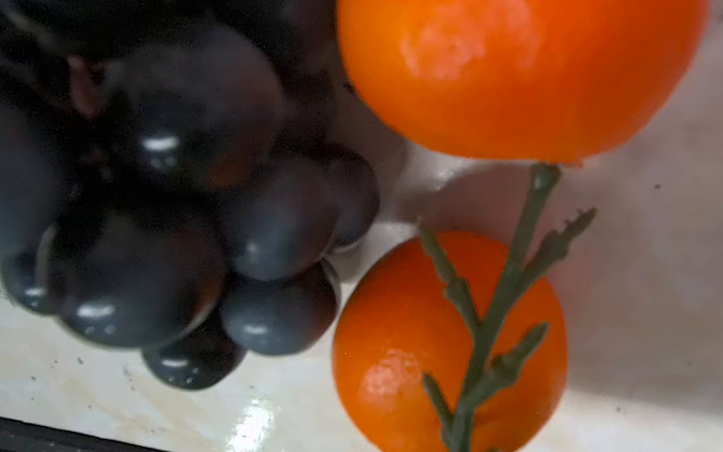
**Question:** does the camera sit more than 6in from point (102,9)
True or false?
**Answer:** false

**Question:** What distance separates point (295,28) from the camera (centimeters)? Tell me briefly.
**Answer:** In camera coordinates, point (295,28) has a depth of 7.0cm.

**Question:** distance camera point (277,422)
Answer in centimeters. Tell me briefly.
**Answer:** In this image, the depth of point (277,422) is roughly 15.8cm.

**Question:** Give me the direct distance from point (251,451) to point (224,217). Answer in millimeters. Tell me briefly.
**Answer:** The distance of point (251,451) from point (224,217) is about 117mm.

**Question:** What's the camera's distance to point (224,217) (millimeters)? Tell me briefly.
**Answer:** The range from the camera to point (224,217) is 73mm.

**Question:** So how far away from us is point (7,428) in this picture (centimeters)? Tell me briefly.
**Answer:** The estimated depth of point (7,428) from the camera is 22.8cm.

